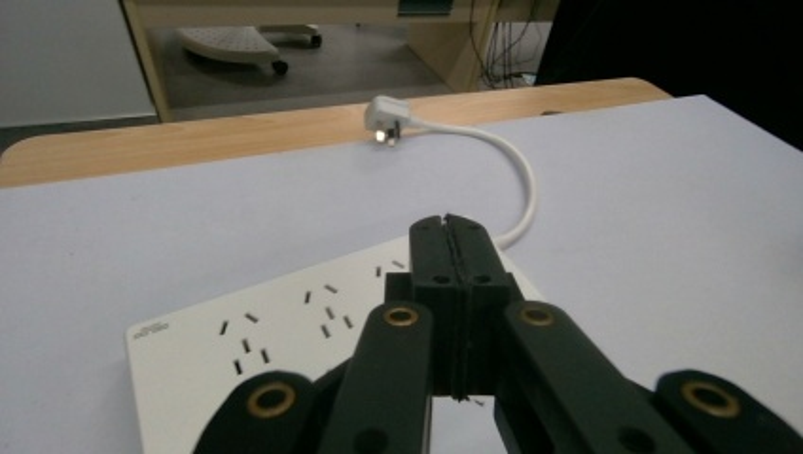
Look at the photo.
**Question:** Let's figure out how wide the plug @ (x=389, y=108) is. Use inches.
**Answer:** 1.6 in

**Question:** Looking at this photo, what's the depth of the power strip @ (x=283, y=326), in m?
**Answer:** 0.211 m

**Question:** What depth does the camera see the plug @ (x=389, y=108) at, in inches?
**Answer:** 14.3 in

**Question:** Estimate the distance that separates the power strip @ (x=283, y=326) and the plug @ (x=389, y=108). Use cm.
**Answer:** 22.2 cm

